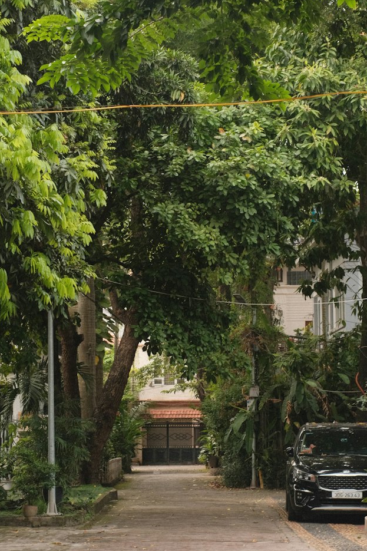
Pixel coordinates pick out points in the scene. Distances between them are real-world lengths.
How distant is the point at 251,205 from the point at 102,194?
4269 mm

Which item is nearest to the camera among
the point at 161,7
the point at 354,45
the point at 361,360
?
the point at 161,7

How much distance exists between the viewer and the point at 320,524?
57.4 ft

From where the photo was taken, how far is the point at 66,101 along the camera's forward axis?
50.2ft

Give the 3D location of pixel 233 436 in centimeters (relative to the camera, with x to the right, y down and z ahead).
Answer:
(146, 471, 2850)

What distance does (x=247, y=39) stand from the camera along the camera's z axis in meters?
8.62

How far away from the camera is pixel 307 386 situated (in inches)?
1038

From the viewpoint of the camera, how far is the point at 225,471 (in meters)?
29.3

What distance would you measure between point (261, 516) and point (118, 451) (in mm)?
17637

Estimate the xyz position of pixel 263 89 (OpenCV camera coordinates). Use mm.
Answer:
(711, -1653, 8716)

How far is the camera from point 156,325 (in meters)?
19.1

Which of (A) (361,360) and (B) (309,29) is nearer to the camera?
(B) (309,29)

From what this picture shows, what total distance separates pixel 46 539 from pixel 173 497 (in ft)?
36.9

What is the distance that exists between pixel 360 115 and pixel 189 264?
479cm

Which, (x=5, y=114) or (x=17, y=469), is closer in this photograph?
(x=5, y=114)

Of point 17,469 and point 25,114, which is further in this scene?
point 17,469

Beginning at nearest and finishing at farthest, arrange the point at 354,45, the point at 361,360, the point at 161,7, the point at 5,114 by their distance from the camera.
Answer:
the point at 161,7
the point at 5,114
the point at 354,45
the point at 361,360

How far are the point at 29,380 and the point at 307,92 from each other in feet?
27.0

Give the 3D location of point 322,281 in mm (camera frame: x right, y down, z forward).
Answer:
(3702, 158, 26119)

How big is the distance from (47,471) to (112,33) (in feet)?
35.8

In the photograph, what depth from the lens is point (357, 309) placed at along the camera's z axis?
26.9m

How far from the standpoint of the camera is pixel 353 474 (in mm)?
16953

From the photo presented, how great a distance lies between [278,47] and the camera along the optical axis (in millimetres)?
21326
